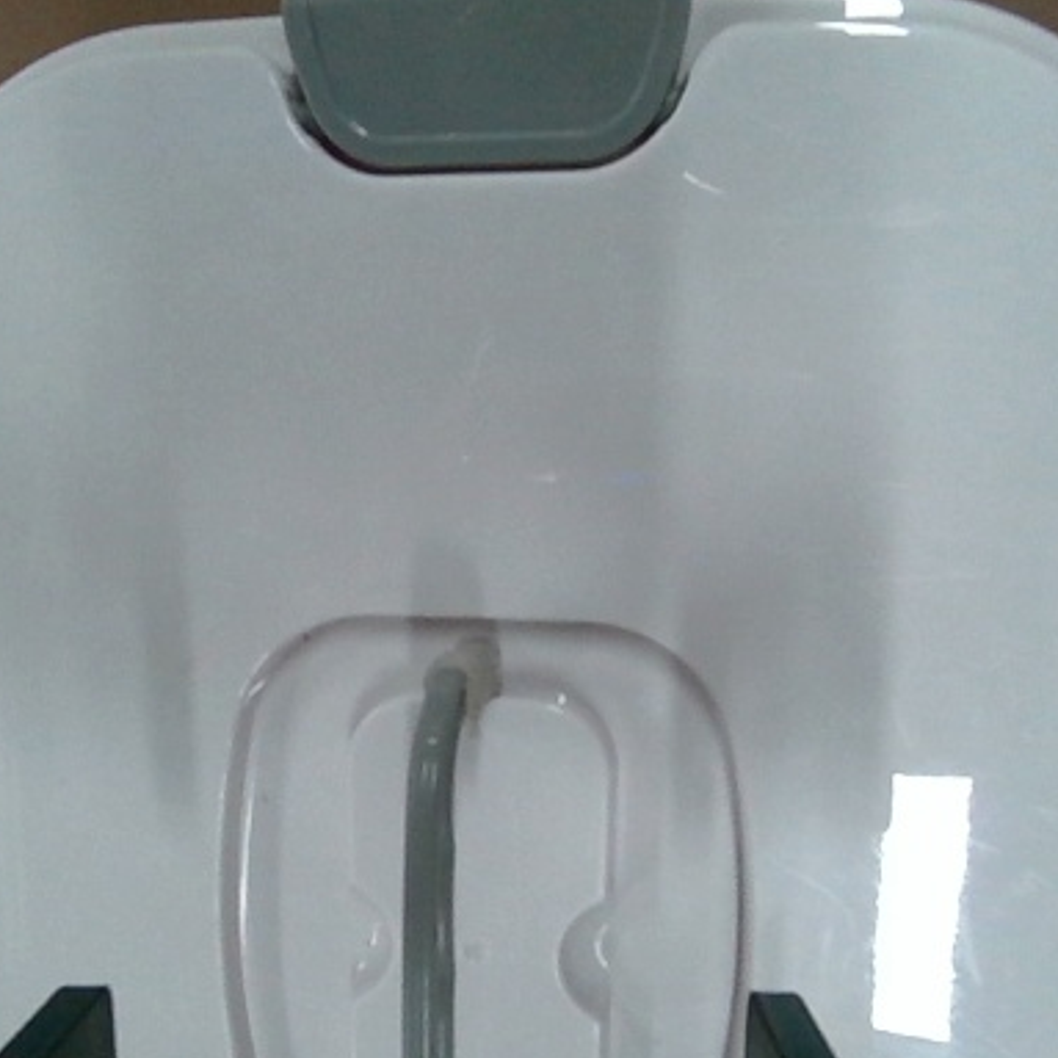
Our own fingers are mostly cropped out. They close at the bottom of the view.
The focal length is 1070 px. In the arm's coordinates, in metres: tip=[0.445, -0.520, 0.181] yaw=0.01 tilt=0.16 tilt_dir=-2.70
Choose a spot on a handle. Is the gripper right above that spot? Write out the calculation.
Handle: pixel (435, 940)
Spot straight below the gripper: (441, 1022)
Error right in the image ~ -0.001 m
Error up in the image ~ 0.013 m
Image right, in the arm's axes = (cos(yaw), sin(yaw)) = (cos(0.01), sin(0.01)) = (1.000, 0.010)
Image up, in the arm's axes = (-sin(yaw), cos(yaw)) = (-0.010, 1.000)
Move = error right * image right + error up * image up = -0.001 * (1.000, 0.010) + 0.013 * (-0.010, 1.000) = (-0.001, 0.013) m
Goal = tip + move = (0.445, -0.520) + (-0.001, 0.013) = (0.444, -0.507) m
Distance to move = sqrt((-0.001)**2 + 0.013**2) = 0.013 m
Lined up (within 0.02 m)? 0.013 < 0.02, so yes
